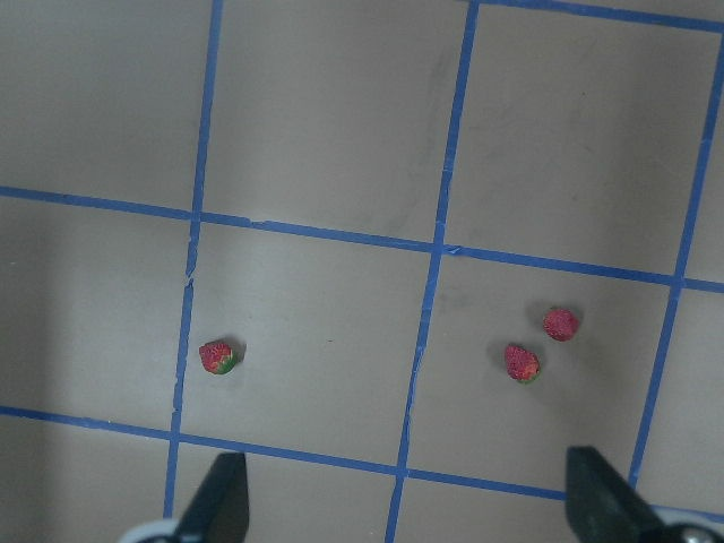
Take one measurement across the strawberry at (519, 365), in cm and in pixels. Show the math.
Actual span ≈ 2.9 cm
Edges: (514, 378), (527, 350)
Span in pixels = √((527 − 514)² + (378 − 350)²) = 31 px
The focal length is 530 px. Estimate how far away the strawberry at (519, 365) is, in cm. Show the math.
Depth = focal length × actual span / span in pixels = 530 × 2.9 / 31 = 49.6 cm
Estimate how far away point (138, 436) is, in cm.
55.7
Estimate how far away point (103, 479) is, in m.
0.56
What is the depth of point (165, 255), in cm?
53.2
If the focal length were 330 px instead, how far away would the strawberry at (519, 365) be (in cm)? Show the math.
Depth = focal length × actual span / span in pixels = 330 × 2.9 / 31 = 30.9 cm
